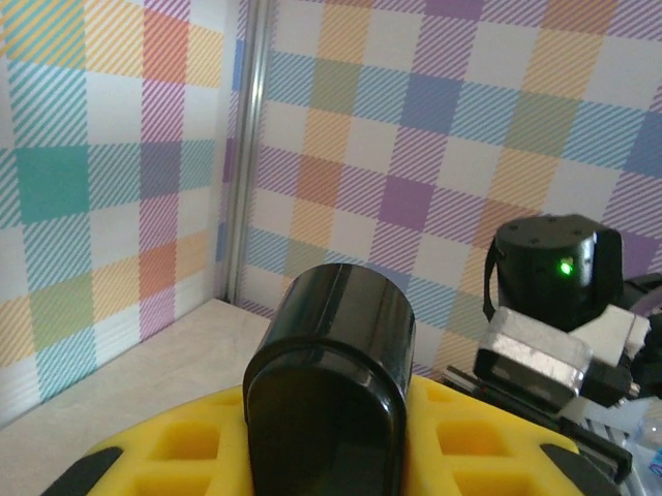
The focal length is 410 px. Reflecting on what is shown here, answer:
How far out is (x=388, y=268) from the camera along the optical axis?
0.80 meters

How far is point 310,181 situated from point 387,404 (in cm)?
76.1

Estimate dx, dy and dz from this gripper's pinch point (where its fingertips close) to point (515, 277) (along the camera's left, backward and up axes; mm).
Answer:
(-118, -159, 18)

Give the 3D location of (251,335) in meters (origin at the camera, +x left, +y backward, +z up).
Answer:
(0.142, -0.786, -0.167)

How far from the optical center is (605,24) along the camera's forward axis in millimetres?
574

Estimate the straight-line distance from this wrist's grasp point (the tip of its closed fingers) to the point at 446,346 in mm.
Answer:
752

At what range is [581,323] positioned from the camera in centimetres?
25.5

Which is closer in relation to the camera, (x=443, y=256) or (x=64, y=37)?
(x=64, y=37)

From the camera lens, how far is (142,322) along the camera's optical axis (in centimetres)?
70.1

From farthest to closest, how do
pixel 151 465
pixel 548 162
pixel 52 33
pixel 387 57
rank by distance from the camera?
pixel 387 57
pixel 548 162
pixel 52 33
pixel 151 465

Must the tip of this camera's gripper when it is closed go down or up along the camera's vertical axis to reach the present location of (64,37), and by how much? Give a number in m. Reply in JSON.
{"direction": "up", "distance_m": 0.272}

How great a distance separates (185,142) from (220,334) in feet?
1.16

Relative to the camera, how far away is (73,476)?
0.181 feet

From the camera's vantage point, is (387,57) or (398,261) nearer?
(387,57)

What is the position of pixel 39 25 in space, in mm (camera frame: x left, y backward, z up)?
(299, -422, 235)

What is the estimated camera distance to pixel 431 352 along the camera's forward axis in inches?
31.68

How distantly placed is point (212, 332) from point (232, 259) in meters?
0.18

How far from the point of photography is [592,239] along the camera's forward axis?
0.789 feet

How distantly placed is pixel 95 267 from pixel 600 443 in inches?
23.71

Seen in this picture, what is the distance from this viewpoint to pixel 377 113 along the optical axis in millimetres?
725

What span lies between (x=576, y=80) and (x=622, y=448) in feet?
1.92

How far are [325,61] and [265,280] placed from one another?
0.47 metres

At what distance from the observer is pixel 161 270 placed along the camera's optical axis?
2.346ft

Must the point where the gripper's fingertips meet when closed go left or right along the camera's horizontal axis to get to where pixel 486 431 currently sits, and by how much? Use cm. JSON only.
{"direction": "right", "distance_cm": 2.7}

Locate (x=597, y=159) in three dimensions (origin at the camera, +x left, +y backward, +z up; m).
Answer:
(-0.421, -0.622, 0.139)

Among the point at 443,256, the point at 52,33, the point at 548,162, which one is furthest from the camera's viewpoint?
the point at 443,256

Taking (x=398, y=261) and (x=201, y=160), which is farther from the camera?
(x=398, y=261)
